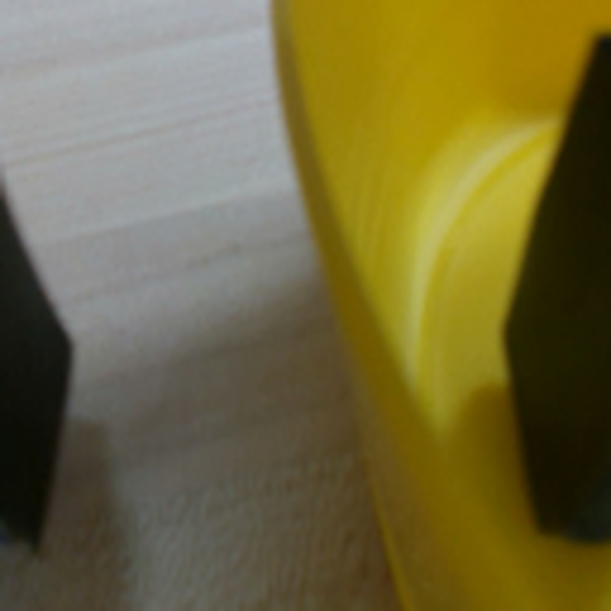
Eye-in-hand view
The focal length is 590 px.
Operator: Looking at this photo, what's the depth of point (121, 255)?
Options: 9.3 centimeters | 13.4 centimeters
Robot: 9.3 centimeters
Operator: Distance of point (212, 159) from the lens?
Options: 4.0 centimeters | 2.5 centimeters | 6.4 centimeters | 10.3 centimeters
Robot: 10.3 centimeters
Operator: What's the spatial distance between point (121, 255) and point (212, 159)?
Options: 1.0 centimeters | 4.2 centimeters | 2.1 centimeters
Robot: 2.1 centimeters
